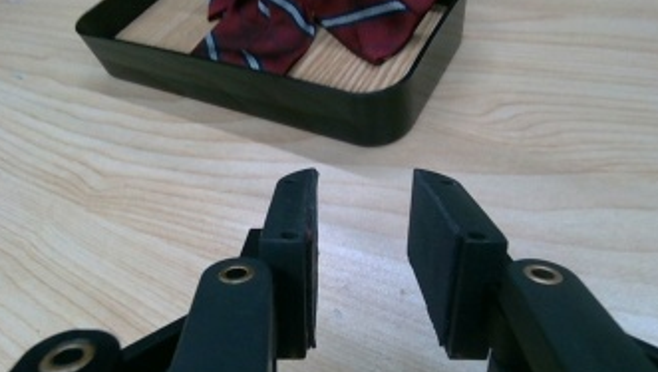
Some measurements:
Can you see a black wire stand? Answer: no
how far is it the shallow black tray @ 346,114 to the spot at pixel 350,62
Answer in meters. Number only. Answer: 0.045
